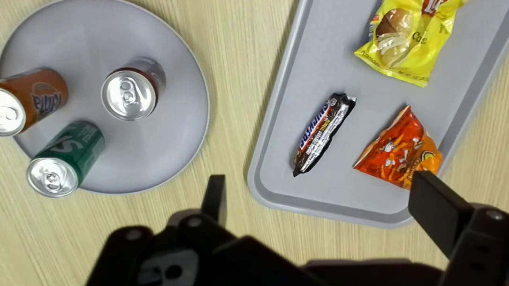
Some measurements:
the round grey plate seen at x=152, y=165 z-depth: 19.6 in
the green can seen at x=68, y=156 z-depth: 15.0 in
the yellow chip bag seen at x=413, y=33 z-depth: 16.9 in
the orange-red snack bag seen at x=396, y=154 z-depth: 19.3 in
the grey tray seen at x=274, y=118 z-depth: 19.1 in
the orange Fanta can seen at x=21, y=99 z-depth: 13.7 in
